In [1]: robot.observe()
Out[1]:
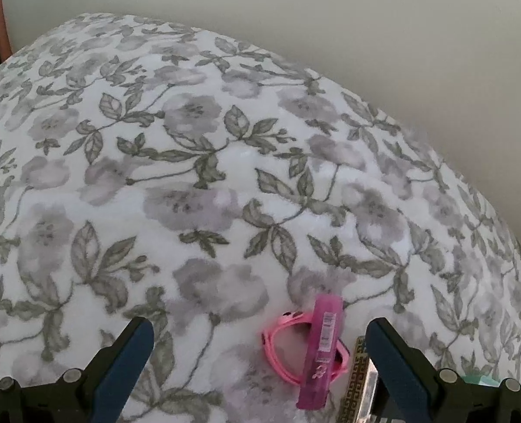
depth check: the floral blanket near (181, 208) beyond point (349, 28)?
No
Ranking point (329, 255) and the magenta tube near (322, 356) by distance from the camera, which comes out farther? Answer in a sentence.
Point (329, 255) is more distant.
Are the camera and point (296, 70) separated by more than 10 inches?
Yes
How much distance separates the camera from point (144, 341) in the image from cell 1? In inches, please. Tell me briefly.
About 3.7 inches from the camera.
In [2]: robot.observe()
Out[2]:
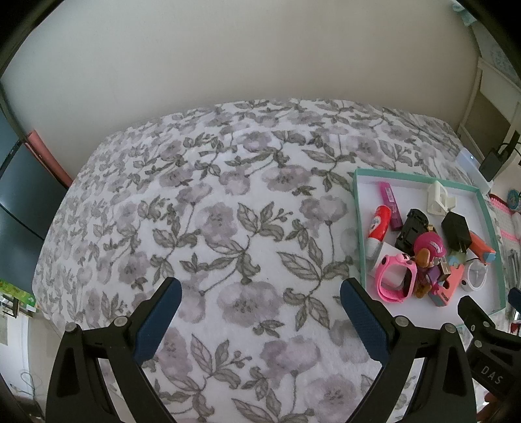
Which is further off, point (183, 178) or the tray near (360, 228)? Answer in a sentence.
Point (183, 178) is more distant.
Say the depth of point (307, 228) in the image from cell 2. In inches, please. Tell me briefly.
Depth: 10.4 inches.
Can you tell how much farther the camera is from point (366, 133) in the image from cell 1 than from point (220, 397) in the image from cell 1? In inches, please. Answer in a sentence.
I'd say 6.3 inches.
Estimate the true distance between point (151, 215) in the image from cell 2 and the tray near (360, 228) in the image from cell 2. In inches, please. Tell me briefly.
approx 13.3 inches
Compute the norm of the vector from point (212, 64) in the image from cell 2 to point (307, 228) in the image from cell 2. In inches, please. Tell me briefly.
About 20.1 inches apart.
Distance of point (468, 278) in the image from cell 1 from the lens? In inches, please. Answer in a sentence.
I'd say 8.9 inches.
